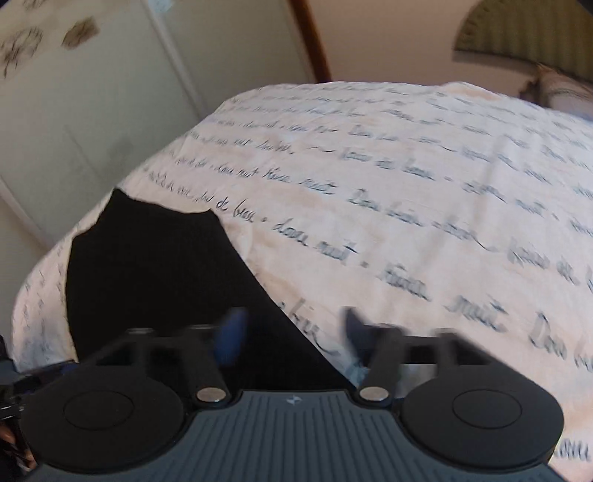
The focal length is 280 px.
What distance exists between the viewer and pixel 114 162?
0.780 metres

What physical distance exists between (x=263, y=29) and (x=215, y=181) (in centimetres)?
117.4

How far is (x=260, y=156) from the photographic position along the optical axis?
40.2 cm

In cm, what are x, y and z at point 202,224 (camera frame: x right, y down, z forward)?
(-10.9, -3.2, 30.4)

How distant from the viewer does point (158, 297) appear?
0.822ft

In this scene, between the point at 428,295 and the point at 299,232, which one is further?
the point at 299,232

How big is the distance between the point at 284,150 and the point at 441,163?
0.728ft

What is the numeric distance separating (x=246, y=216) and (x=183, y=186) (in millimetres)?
184

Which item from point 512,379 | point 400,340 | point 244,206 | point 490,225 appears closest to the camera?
point 512,379

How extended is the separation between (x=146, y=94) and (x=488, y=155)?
102.9 centimetres

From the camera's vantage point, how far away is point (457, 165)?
260 millimetres

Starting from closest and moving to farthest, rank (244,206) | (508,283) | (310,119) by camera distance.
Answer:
(508,283)
(244,206)
(310,119)

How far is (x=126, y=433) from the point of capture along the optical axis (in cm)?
3.9

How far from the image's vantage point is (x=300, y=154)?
36.7 centimetres

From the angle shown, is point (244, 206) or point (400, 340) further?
point (244, 206)

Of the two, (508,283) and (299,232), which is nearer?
(508,283)

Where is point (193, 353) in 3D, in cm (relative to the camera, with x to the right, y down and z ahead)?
(-3.1, 3.0, 7.5)

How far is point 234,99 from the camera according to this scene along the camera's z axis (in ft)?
2.326

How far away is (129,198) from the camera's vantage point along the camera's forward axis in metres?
0.417

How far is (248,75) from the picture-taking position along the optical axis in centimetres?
108.1

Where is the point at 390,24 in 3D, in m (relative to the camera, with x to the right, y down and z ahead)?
(0.441, -1.074, 0.926)

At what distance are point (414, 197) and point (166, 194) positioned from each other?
37.8 cm

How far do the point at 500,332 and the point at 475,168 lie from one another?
188mm
